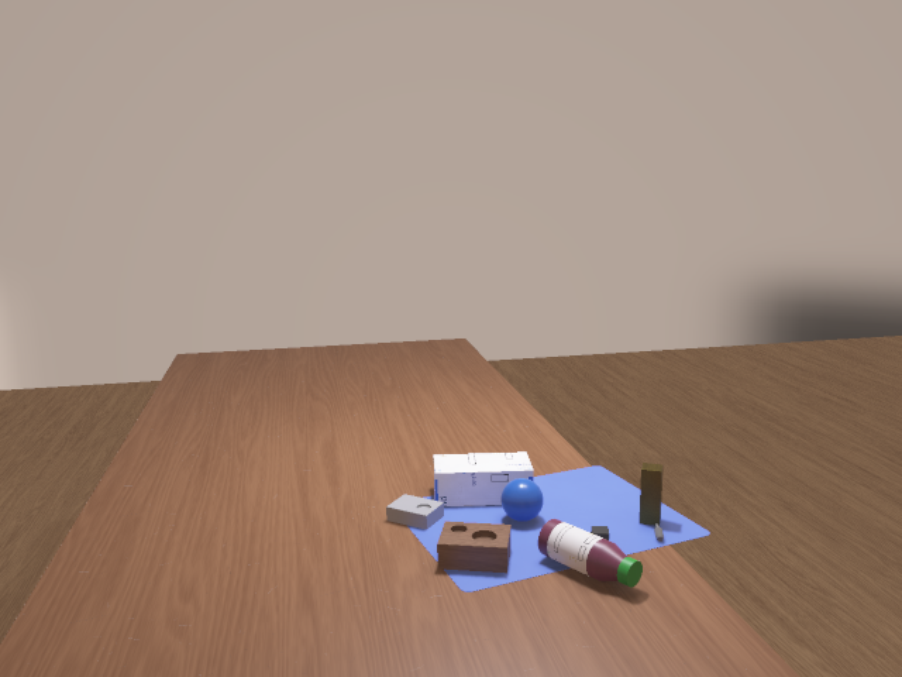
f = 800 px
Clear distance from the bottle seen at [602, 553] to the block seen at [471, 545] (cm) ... 3.4 cm
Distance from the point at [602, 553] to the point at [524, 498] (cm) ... 16.6 cm
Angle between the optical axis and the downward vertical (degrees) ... 78°
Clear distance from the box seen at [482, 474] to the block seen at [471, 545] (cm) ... 11.3 cm
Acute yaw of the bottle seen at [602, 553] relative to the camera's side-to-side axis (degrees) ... 48°
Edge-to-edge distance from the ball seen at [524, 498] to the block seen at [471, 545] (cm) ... 5.7 cm
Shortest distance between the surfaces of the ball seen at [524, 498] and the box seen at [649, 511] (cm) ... 12.6 cm
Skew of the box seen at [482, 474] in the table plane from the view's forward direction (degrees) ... 88°
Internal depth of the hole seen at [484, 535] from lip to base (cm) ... 0.9 cm
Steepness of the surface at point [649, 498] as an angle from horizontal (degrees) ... 90°
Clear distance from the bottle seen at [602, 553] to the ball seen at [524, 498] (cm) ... 6.5 cm
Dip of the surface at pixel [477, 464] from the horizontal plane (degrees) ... 1°
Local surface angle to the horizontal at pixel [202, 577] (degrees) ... 0°
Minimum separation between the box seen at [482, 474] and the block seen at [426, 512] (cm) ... 1.9 cm
